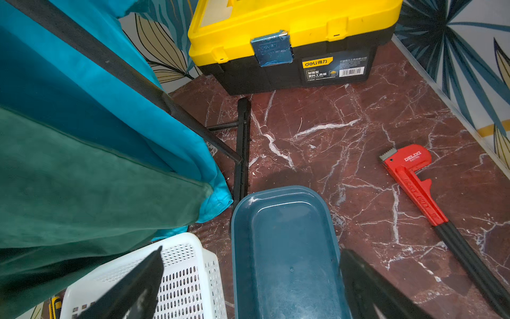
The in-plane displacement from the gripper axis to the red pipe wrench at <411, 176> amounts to 0.250m to the right and 0.063m down.
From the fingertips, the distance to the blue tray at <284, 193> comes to 0.227m.
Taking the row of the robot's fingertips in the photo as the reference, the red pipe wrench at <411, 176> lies above it.
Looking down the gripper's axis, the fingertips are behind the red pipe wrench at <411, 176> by 0.177m.
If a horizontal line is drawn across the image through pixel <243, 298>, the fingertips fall above it.
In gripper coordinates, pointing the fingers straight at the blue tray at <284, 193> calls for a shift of 0.057m to the right and 0.106m down.
